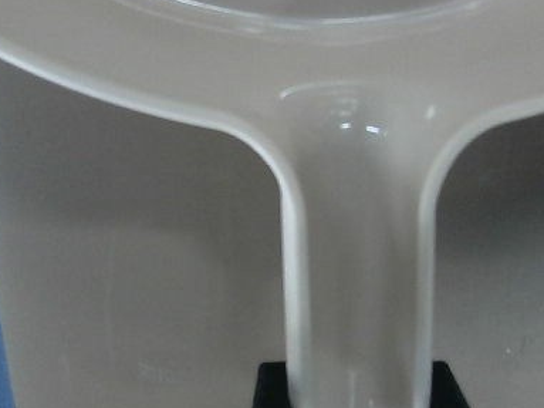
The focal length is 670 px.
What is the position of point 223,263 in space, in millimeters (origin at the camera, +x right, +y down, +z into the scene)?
(-15, 19, 209)

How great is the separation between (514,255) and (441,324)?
0.033m

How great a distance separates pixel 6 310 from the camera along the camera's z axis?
213 mm

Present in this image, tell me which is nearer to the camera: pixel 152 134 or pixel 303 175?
pixel 303 175

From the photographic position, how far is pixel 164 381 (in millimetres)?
223

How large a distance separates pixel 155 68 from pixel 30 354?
11.3 cm

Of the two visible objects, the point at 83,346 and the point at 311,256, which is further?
the point at 83,346

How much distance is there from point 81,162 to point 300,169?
79 millimetres

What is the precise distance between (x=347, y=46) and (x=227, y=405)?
12.7 centimetres

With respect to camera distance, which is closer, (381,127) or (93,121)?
(381,127)

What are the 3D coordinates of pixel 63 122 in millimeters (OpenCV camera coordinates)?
(-59, -23, 193)

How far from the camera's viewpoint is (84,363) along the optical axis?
0.722 feet

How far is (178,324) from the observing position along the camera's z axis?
0.216 metres

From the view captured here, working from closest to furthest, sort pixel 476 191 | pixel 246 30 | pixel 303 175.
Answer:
pixel 303 175
pixel 246 30
pixel 476 191

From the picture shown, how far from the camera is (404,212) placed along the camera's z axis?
14.7cm

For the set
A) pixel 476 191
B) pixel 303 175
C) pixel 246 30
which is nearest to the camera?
pixel 303 175

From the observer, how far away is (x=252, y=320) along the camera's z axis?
0.216 m

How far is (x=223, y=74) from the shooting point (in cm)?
16.5

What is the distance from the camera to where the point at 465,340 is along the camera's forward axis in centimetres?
21.9

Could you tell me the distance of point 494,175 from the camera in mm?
200

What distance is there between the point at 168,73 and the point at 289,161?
0.126 ft

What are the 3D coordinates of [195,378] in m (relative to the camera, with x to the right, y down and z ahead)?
(-0.026, 0.059, 0.223)

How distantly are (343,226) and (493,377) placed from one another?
10.7 centimetres
